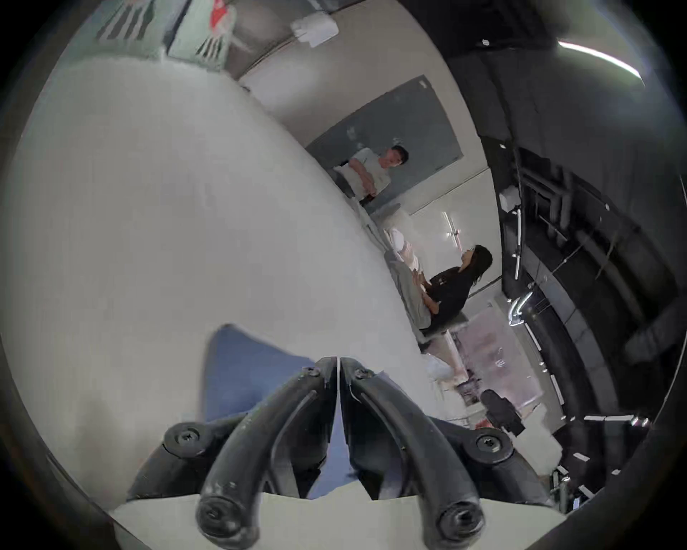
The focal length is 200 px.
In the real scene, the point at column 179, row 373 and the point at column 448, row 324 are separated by 1650 millimetres, point to point.
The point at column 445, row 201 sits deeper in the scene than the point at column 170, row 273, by 2964 millimetres.
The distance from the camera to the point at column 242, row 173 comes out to 330 millimetres.
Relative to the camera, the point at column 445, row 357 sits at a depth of 2091 millimetres.
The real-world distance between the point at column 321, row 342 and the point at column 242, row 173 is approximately 339 millimetres.
